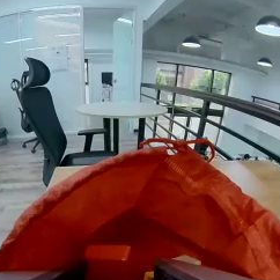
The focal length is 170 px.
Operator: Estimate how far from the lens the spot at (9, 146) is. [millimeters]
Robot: 2738 millimeters, roughly.
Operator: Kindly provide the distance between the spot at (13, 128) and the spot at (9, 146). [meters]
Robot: 0.551 meters
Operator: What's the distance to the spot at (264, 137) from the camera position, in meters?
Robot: Close to 6.992 meters.
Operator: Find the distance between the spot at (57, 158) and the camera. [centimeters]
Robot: 106.7 centimeters.
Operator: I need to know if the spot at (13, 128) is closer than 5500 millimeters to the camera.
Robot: Yes
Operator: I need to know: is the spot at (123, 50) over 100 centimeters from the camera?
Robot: Yes
